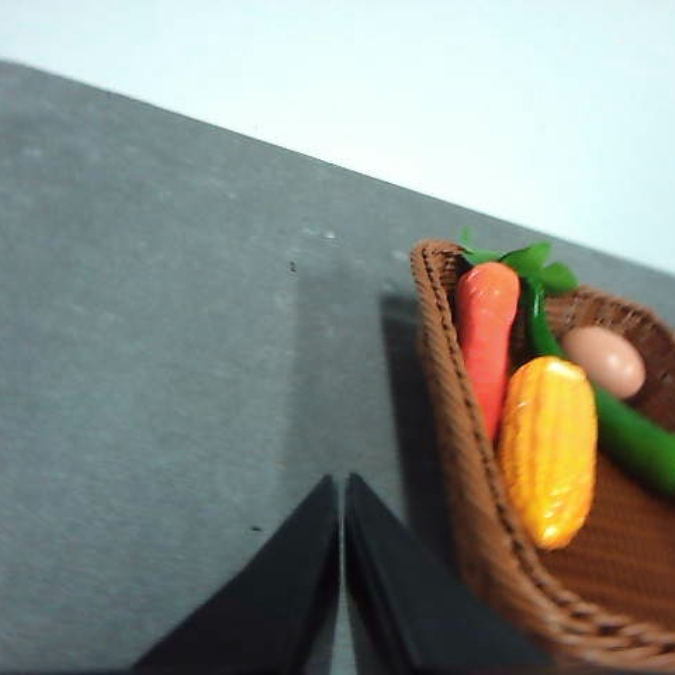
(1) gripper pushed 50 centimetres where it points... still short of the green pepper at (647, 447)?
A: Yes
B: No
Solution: B: No
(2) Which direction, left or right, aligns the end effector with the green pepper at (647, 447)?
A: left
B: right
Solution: B: right
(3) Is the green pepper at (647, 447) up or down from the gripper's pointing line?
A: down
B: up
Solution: A: down
